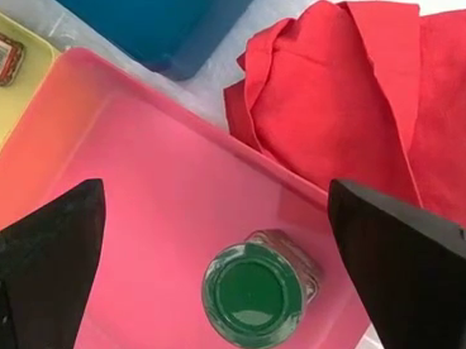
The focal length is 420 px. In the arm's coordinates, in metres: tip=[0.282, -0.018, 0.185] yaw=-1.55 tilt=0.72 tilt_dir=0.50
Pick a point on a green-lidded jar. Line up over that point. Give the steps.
Green-lidded jar: at (261, 287)
Spot straight below the gripper: (300, 221)
Error right in the image: about -0.006 m
Error up in the image: about -0.032 m
Image right, in the arm's axes = (cos(yaw), sin(yaw)) = (cos(-1.55), sin(-1.55)) = (0.021, -1.000)
Image up, in the arm's axes = (-sin(yaw), cos(yaw)) = (1.000, 0.021)
Move = error right * image right + error up * image up = -0.006 * (0.021, -1.000) + (-0.032) * (1.000, 0.021) = (-0.032, 0.005) m
New position = tip + move = (0.282, -0.018) + (-0.032, 0.005) = (0.250, -0.013) m
Length of the move = sqrt((-0.032)^2 + 0.005^2) = 0.032 m
Lined up before the move (within 0.02 m)? 0.032 >= 0.02, so no
